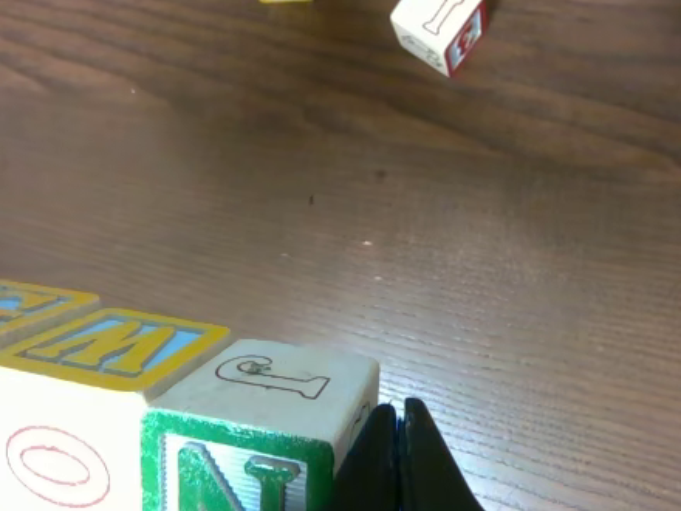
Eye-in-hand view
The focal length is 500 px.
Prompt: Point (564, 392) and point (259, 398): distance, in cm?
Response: Roughly 18.2 centimeters

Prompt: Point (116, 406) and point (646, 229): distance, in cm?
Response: Roughly 21.6 centimeters

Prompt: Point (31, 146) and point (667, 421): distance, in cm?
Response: Roughly 37.0 centimeters

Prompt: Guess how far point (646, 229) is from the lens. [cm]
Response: Roughly 20.9 centimeters

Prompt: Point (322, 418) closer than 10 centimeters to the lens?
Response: Yes

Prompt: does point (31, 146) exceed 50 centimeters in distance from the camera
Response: No

